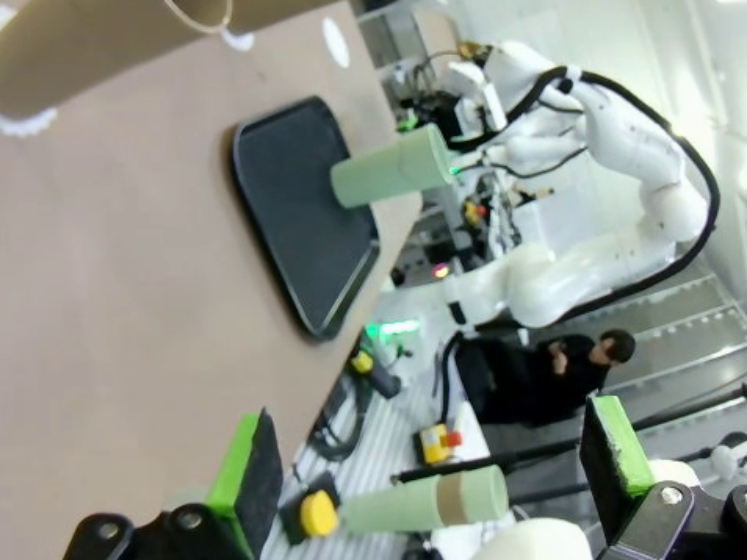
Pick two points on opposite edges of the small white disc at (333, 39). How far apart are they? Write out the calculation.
Real span ~ 9.9 cm
Endpoints: (324, 19), (347, 66)
Span in the image = sqrt((347 - 324)**2 + (66 - 19)**2) = 52 px
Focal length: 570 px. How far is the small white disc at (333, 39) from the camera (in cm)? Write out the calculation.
Distance from the camera = focal length * real span / span in the image = 570 * 9.9 / 52 = 108.5 cm
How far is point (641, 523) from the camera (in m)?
0.073
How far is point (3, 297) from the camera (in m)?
0.283
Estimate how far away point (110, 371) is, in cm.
34.8
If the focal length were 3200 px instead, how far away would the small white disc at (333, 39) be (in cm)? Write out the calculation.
Distance from the camera = focal length * real span / span in the image = 3200 * 9.9 / 52 = 609.2 cm
